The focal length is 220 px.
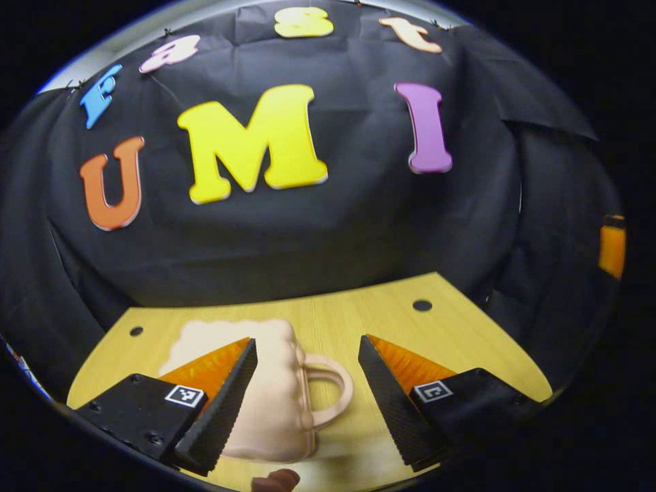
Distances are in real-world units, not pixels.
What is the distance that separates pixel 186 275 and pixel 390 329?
55.0 cm

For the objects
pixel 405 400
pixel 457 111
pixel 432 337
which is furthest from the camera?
pixel 457 111

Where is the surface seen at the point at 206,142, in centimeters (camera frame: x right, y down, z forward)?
(-28.7, -29.0, 41.6)

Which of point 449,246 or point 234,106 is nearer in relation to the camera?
point 234,106

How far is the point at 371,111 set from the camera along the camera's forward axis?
1.500ft

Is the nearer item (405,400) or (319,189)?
(405,400)

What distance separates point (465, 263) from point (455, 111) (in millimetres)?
575

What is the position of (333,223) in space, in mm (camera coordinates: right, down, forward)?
(15, -63, 529)

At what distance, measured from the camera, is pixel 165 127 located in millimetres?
377

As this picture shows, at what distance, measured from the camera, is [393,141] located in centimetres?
48.9

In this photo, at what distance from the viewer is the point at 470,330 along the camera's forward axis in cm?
38.4

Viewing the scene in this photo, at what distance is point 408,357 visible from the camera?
103mm

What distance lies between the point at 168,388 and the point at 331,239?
50.1 cm

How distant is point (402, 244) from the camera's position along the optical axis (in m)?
0.582

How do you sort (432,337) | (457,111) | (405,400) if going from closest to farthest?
(405,400)
(432,337)
(457,111)

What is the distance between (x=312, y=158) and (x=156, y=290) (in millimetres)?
622

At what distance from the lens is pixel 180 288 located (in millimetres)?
519

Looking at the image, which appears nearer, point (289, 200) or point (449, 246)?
point (289, 200)

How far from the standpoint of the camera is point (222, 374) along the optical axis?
0.279 feet

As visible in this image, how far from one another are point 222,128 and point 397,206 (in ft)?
1.624

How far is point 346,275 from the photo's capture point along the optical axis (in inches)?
23.17

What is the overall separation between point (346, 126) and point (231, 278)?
0.533m

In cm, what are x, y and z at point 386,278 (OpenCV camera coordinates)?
(17.1, 10.6, 61.2)
